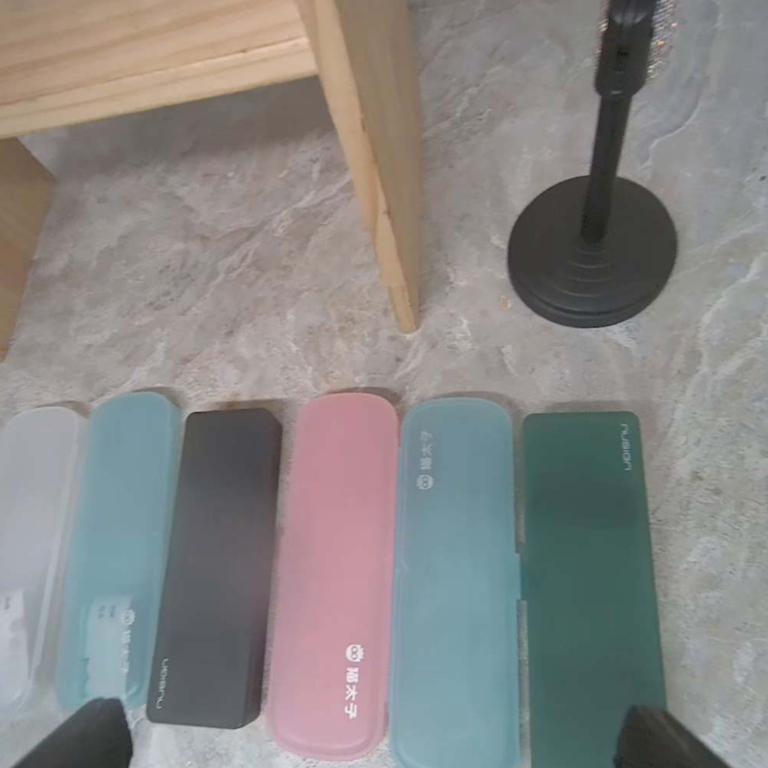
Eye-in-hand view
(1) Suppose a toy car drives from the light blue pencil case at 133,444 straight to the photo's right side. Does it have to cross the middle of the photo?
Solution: yes
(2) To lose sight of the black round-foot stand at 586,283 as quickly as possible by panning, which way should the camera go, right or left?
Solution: left
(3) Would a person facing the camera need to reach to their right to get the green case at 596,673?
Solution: no
